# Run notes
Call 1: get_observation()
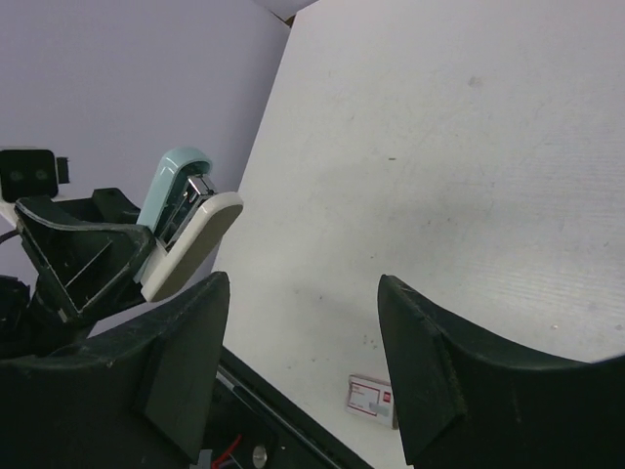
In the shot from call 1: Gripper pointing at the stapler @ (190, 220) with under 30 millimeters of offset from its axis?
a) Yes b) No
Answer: b
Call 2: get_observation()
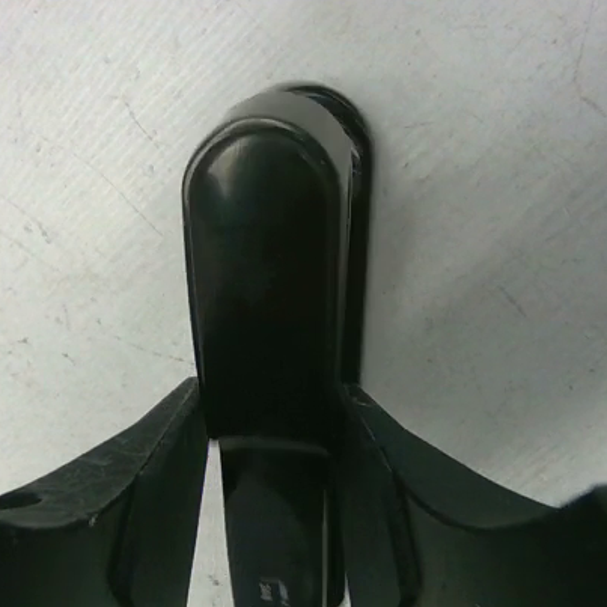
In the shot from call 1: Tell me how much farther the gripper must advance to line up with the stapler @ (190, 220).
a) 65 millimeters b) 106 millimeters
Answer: a
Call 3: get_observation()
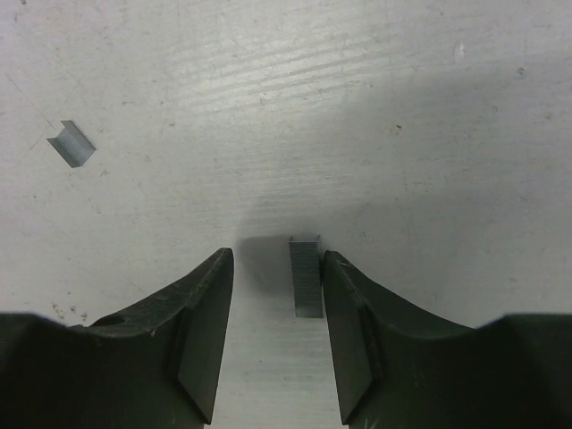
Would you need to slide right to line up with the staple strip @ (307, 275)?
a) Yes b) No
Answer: a
